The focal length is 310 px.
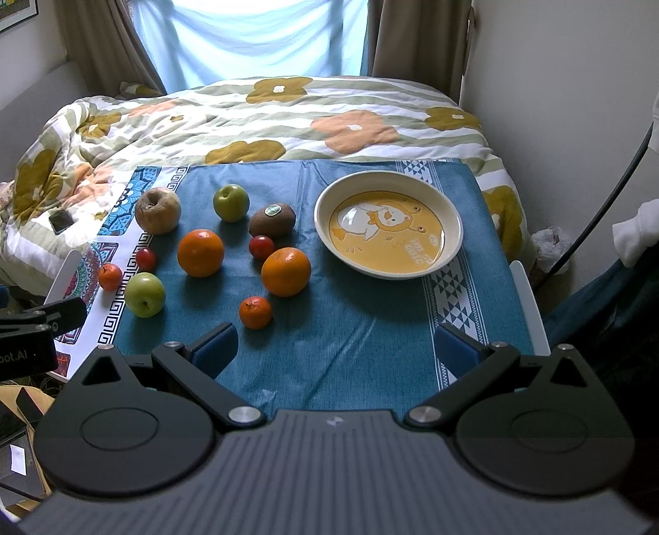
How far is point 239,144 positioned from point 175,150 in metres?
0.25

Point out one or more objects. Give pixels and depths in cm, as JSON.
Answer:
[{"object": "blue cloth", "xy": [350, 342], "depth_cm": 32.6}, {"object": "small mandarin", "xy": [255, 312], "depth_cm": 32.0}, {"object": "bowl", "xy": [449, 214], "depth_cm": 42.0}]

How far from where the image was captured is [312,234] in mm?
421

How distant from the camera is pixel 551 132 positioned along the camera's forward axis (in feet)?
2.52

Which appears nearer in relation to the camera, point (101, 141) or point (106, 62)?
point (101, 141)

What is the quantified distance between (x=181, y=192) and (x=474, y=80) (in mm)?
1411

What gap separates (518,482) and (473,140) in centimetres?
105.7

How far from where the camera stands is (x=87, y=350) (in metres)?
0.29

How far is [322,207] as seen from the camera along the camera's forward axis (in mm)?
418

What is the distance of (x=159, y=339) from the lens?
1.039 feet

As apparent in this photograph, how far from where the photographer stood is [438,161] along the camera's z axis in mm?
532

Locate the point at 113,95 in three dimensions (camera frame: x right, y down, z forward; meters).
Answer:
(-1.348, -0.975, 1.324)

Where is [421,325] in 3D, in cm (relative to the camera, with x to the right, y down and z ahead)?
(10.2, 8.2, 33.9)

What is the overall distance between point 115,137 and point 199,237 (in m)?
1.06

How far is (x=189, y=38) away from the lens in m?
1.26

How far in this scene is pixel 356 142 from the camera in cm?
92.8

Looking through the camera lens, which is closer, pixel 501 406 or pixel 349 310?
pixel 501 406

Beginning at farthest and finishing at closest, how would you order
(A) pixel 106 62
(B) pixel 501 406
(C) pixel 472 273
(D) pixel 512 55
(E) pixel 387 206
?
(A) pixel 106 62 → (D) pixel 512 55 → (E) pixel 387 206 → (C) pixel 472 273 → (B) pixel 501 406
